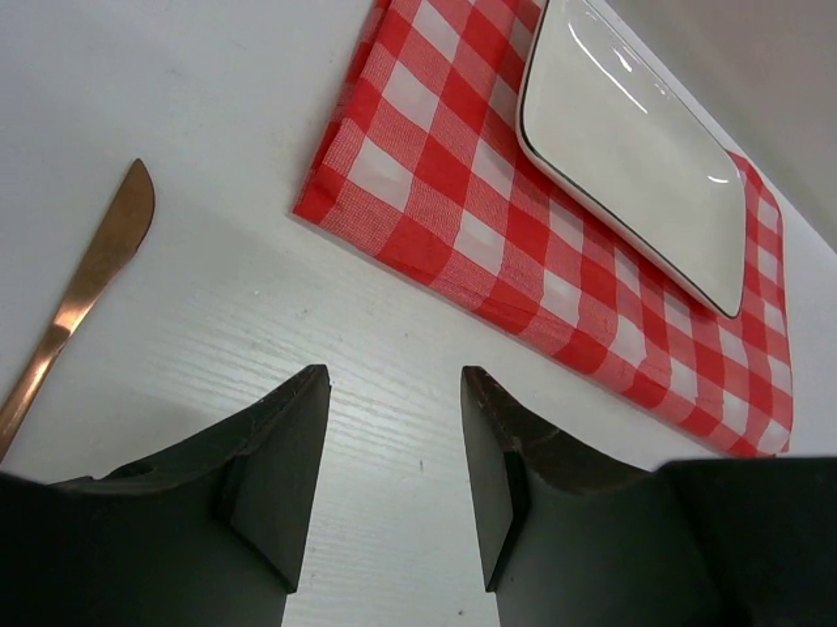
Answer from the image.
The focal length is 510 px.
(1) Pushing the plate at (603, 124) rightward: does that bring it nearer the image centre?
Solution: no
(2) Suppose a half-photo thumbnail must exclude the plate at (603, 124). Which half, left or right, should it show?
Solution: left
